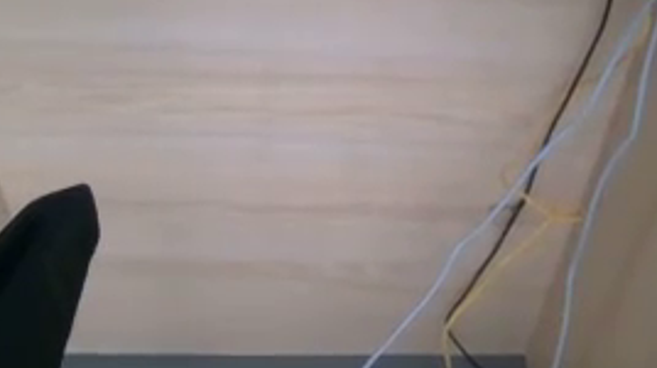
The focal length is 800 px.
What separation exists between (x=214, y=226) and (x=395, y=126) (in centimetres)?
27.9

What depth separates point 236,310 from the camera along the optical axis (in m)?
1.20

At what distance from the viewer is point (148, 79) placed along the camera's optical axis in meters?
0.94

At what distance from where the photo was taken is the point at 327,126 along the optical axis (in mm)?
983

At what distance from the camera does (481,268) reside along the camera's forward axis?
1145 mm

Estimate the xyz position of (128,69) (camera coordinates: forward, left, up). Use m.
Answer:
(0.927, 0.217, 0.122)

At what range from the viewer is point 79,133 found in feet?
3.22

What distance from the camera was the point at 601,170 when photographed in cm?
100.0

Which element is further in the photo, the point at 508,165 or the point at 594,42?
the point at 508,165

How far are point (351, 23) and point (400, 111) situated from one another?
0.427 ft

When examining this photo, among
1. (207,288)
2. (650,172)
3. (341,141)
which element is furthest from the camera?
(207,288)

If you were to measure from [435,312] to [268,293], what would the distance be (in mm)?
246

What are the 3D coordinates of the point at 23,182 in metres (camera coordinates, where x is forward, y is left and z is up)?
(1.035, 0.375, -0.002)

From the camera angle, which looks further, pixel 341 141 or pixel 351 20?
pixel 341 141

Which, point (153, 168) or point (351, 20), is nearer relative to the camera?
point (351, 20)

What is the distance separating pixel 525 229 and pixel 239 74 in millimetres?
432

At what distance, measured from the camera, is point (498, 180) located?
3.408 feet

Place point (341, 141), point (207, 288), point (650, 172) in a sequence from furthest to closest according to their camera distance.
point (207, 288), point (341, 141), point (650, 172)

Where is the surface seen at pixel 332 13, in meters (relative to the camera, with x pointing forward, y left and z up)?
(0.887, -0.006, 0.177)

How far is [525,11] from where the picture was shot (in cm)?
88.6

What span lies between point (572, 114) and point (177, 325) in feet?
2.09

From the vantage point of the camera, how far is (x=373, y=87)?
946 millimetres

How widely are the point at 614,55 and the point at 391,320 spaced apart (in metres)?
0.51
